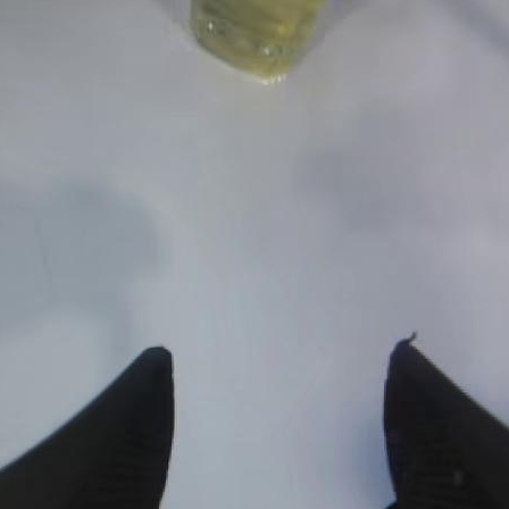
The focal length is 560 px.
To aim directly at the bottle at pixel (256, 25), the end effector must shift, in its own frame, up.
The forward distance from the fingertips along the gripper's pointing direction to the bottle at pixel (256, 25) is 17.1 cm.
